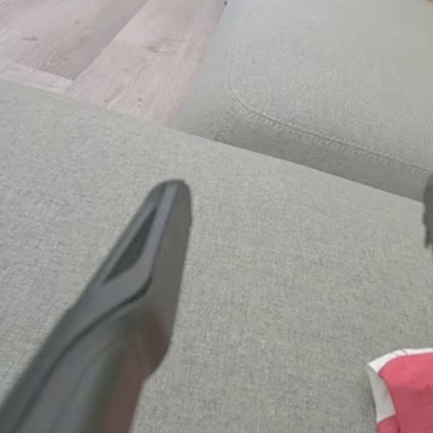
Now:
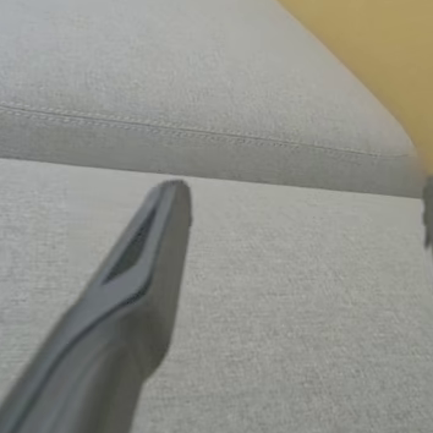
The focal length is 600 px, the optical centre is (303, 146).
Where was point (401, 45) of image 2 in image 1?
out of view
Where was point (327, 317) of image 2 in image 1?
out of view
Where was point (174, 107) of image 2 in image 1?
[409, 146]
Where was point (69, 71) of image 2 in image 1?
[332, 105]
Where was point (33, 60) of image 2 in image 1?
[307, 93]
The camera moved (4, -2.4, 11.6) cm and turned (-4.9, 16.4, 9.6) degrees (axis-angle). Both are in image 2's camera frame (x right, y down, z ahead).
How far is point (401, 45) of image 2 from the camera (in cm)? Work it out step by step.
Same point in image 1: out of view, so can't triangulate
Depth by eye ≈ 85.6 cm
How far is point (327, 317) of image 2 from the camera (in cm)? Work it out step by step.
Same point in image 1: out of view, so can't triangulate
Depth by eye ≈ 30.7 cm
